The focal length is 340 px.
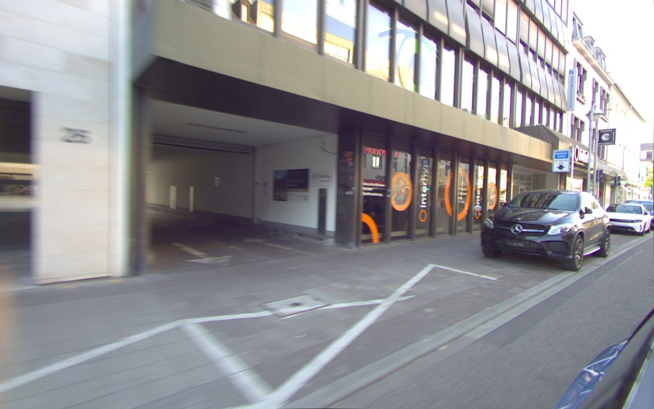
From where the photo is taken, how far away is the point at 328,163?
31.6 ft

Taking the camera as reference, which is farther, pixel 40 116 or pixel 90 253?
pixel 90 253

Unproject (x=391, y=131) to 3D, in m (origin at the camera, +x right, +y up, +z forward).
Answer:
(1.93, 1.86, 9.51)

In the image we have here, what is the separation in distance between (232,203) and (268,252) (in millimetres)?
6946

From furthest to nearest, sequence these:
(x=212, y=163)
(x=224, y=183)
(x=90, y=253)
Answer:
(x=212, y=163) → (x=224, y=183) → (x=90, y=253)

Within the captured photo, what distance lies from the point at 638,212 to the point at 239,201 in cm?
1810

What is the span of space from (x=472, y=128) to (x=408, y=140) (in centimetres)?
182

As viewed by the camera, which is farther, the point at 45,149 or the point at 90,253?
the point at 90,253

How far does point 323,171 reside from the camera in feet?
31.9

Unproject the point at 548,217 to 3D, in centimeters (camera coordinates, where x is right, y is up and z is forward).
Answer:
(479, -34, 718)

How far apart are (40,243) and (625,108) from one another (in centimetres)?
4571

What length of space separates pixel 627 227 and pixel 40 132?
68.9 ft

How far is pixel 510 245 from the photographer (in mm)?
7484

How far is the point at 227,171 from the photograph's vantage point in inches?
570

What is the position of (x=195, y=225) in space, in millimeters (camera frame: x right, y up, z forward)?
(-4889, -921, 12961)

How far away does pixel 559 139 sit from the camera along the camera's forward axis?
14337mm

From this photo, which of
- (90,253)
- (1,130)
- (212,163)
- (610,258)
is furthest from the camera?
(212,163)

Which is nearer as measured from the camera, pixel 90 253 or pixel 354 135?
pixel 90 253

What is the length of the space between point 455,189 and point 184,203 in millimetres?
14006

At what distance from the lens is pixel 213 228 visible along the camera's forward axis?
12.3m

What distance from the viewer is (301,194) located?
34.5 ft

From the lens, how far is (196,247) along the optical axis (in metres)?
8.09

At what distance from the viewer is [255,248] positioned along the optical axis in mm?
8255
